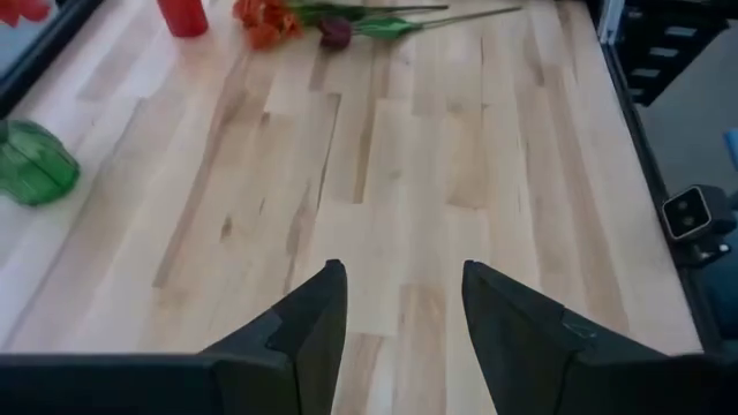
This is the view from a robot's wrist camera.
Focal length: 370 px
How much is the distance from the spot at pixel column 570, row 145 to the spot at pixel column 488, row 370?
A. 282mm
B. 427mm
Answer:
B
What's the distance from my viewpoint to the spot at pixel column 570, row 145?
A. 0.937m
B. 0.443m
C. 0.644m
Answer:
B
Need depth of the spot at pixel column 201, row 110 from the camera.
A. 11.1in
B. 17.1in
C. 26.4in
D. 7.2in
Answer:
B
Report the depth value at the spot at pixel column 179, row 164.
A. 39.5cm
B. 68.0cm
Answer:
A
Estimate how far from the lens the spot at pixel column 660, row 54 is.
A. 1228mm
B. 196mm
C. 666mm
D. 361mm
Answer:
C
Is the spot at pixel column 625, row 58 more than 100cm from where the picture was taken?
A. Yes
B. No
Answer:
B
